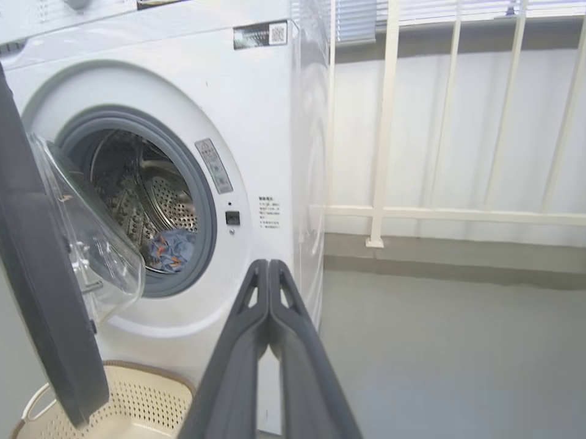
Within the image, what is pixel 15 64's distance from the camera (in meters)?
0.42

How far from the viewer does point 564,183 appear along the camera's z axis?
1.10 meters

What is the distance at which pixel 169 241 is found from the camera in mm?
598

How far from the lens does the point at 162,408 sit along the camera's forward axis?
56.5cm

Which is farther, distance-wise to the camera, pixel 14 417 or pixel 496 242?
pixel 496 242

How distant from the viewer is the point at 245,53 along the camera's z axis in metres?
0.36

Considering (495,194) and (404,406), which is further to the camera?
(495,194)

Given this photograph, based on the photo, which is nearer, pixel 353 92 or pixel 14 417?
pixel 14 417

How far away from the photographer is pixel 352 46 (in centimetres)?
105.0

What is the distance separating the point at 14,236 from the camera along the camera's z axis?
175 millimetres

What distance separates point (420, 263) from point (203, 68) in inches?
38.97

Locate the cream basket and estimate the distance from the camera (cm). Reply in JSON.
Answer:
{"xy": [132, 402], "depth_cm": 57.9}

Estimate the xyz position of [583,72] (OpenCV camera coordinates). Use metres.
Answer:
(0.915, -0.464, 0.988)

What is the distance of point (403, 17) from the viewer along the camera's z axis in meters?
1.05

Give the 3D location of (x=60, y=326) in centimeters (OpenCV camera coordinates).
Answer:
(-17.8, 8.3, 20.8)

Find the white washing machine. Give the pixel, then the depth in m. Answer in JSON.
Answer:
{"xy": [259, 122], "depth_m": 0.377}

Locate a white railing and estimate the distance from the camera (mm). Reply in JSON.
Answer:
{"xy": [478, 213], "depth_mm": 1115}

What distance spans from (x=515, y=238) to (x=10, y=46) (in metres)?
1.58

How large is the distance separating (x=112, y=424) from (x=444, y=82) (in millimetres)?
1362

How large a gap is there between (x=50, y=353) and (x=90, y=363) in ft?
0.11
